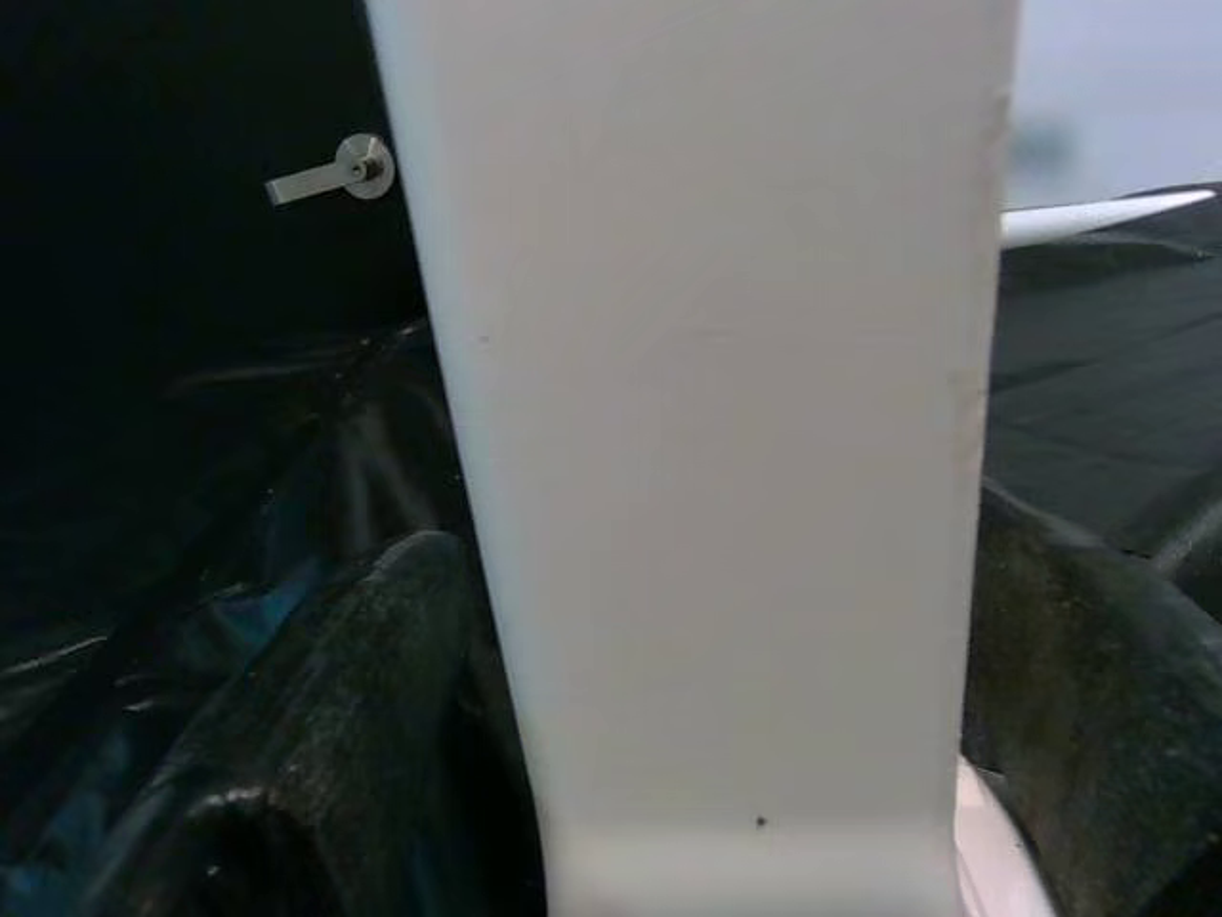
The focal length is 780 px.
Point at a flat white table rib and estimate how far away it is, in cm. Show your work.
Location: (709, 459)
Edges: (461, 458), (982, 458)
Size in the image = 982 - 461 = 521 px
Real size: about 4.1 cm
Distance from the camera = focal length * real size / size in the image = 780 * 4.1 / 521 = 6.1 cm
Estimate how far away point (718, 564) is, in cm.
6.4
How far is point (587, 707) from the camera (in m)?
0.069
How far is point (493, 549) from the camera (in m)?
0.065
